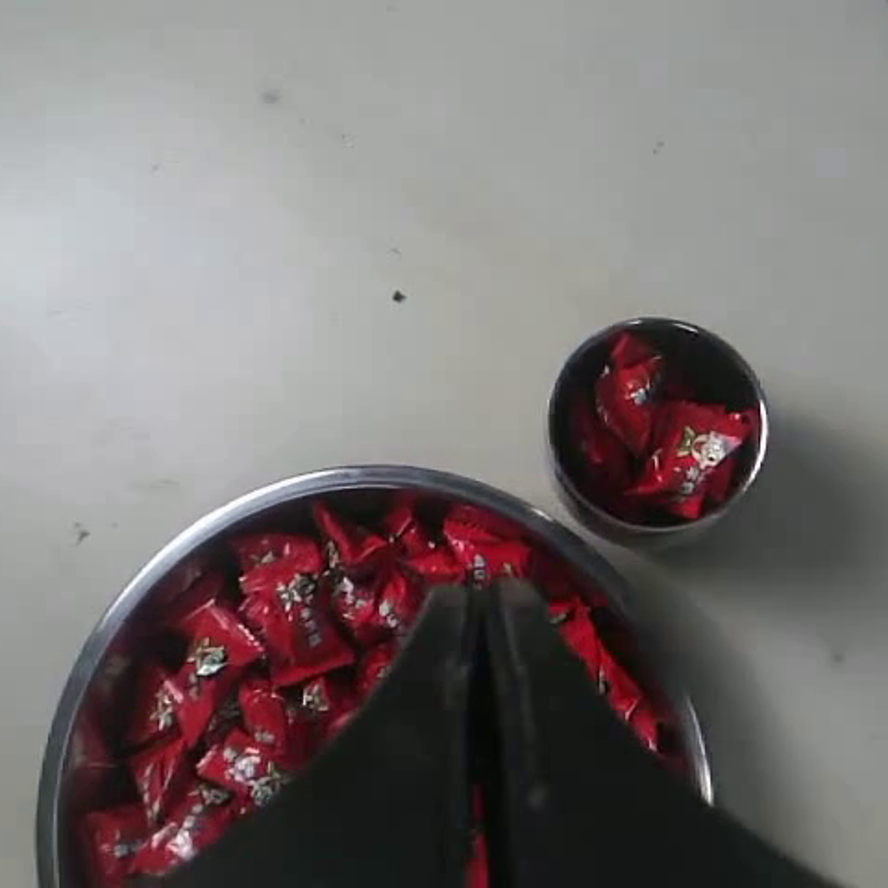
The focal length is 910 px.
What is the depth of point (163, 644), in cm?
35.0
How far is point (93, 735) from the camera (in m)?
0.34
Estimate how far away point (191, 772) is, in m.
0.33
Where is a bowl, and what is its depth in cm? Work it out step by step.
Position in the image: (722, 378)
Edges: (548, 432), (766, 432)
Span in the image = 766 - 548 = 218 px
Real span ~ 6.5 cm
Distance = focal length * real span / span in the image = 910 * 6.5 / 218 = 27.1 cm
